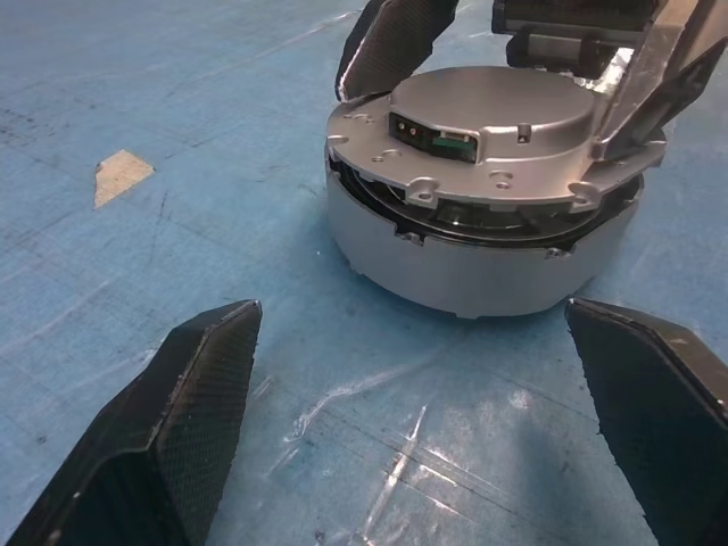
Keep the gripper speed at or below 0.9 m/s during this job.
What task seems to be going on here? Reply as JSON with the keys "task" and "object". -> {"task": "handling or assembling a device", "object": "round silver-grey metal device"}
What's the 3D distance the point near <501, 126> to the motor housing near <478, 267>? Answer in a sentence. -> It comes to 0.033 meters.
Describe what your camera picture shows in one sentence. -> A round silver-grey metal device with a connector port sits on a worn blue surface, with dark gripper fingers in the foreground and more dark fingers reaching in at the top.
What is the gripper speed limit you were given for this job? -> 0.9 m/s
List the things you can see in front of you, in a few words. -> Round metal device, black gripper fingers, scuffed blue surface
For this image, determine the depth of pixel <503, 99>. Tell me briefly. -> 0.111 meters from the camera.
